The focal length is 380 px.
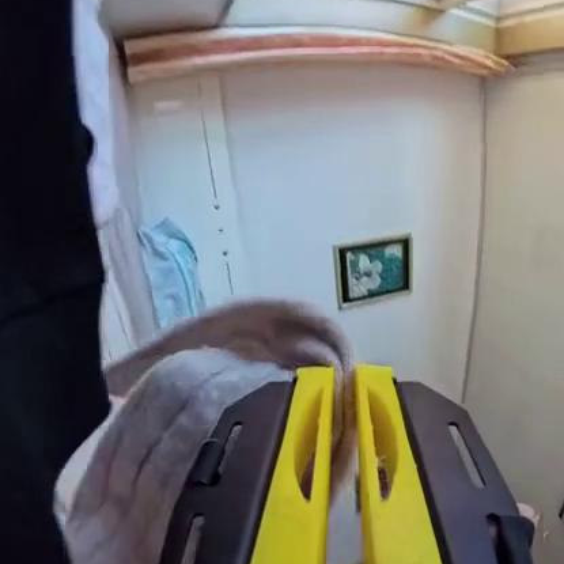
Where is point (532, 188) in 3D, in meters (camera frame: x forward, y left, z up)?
(2.205, -1.616, 0.709)

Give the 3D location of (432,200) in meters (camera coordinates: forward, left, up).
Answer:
(2.637, -1.062, 0.624)

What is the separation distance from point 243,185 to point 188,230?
1.379 ft

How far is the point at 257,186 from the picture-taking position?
7.667ft

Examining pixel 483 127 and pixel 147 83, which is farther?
pixel 483 127

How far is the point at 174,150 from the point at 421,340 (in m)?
2.308

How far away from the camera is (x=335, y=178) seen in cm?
242.7

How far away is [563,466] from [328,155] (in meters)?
2.794

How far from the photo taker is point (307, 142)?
2323mm

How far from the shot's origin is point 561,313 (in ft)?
6.896

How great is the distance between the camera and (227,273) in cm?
245.3

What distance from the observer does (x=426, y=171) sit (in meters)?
2.558

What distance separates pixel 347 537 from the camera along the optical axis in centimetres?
361.8

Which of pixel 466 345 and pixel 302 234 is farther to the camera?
pixel 466 345

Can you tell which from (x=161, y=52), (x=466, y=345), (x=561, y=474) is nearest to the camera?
(x=161, y=52)

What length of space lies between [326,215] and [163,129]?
1.122 meters

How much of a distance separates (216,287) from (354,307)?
0.985 metres

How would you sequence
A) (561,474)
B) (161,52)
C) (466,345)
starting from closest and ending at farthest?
(161,52) < (561,474) < (466,345)

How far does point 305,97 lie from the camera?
223.9cm

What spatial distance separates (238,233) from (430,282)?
149.8cm

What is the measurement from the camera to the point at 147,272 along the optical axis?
5.901ft

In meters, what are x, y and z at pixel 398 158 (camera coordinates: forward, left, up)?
(2.480, -0.755, 0.858)

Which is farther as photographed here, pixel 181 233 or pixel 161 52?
pixel 181 233
